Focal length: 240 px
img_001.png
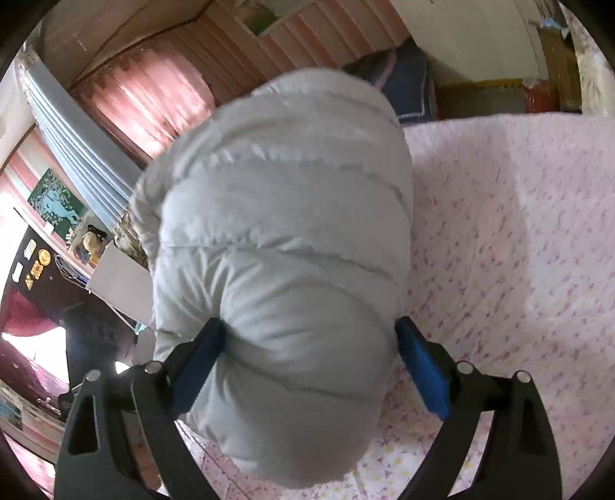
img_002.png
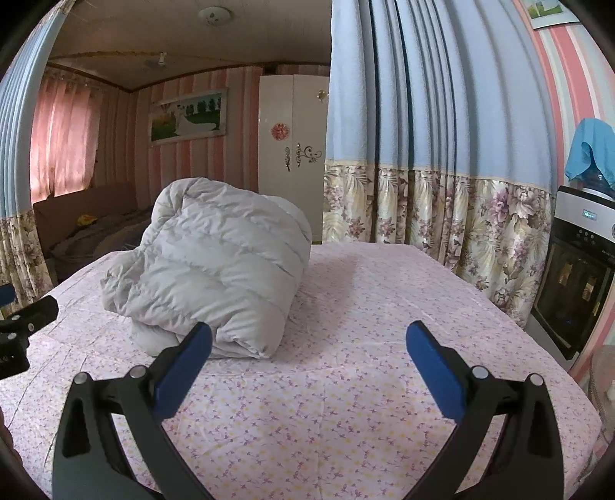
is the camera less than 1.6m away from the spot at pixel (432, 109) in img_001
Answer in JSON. {"result": true}
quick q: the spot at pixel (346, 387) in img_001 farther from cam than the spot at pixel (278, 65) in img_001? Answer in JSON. {"result": false}
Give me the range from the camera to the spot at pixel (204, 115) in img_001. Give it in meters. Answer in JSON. {"result_m": 2.217}
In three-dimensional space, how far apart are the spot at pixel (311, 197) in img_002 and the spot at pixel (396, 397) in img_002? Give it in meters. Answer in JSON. {"result_m": 2.576}
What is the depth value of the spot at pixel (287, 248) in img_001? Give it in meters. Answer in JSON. {"result_m": 0.107}
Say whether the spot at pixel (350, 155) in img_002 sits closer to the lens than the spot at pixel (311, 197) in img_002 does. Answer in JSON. {"result": true}
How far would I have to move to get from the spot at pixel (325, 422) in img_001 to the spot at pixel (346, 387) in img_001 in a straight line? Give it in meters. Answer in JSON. {"result_m": 0.019}
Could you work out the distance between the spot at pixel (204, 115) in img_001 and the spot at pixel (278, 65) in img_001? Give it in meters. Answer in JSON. {"result_m": 1.262}
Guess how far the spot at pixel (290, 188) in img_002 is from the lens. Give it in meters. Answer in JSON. {"result_m": 2.609}
